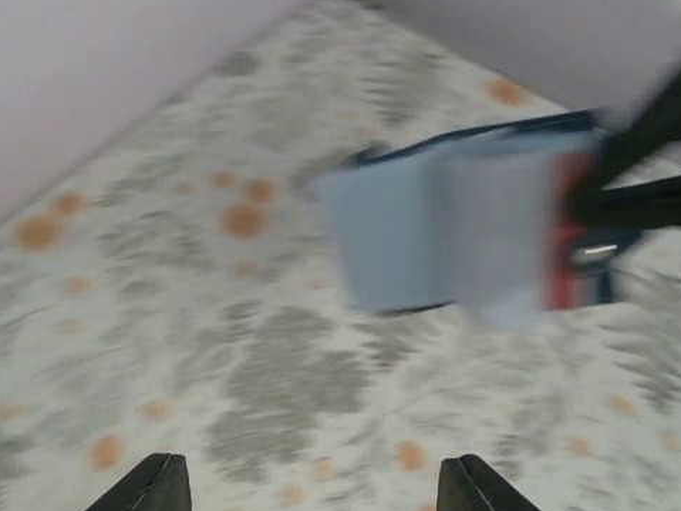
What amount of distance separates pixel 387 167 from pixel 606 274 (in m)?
0.119

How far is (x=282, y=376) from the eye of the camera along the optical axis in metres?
0.479

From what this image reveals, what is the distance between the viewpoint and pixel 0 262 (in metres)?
0.499

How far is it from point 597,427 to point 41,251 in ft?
1.575

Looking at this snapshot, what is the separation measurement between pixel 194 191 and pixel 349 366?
22.4 centimetres

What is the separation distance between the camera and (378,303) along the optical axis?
0.323 metres

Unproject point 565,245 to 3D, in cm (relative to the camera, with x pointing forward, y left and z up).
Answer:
(30.5, -10.8, 0.5)

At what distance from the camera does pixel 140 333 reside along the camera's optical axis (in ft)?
1.577

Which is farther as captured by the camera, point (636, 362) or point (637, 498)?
point (636, 362)

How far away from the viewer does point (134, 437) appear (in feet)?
1.420

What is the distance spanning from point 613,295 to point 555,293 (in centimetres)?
2.7

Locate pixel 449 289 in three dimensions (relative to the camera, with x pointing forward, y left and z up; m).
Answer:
(0.324, -0.056, -0.018)

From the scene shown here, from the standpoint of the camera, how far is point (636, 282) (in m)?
0.591

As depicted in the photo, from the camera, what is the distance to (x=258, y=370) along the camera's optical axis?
1.572ft

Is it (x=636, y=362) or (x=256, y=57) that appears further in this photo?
(x=256, y=57)

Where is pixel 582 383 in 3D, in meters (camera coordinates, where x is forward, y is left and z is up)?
(0.517, -0.199, -0.106)

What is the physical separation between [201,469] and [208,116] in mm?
365

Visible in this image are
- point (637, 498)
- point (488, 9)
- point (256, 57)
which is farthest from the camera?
point (488, 9)

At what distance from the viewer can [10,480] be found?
40.2cm

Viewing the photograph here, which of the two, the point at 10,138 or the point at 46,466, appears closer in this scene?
the point at 46,466

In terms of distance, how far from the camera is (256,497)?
1.385 ft

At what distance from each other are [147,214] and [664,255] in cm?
49.7

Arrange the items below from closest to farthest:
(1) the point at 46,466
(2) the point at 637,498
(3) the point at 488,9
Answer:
1. (1) the point at 46,466
2. (2) the point at 637,498
3. (3) the point at 488,9
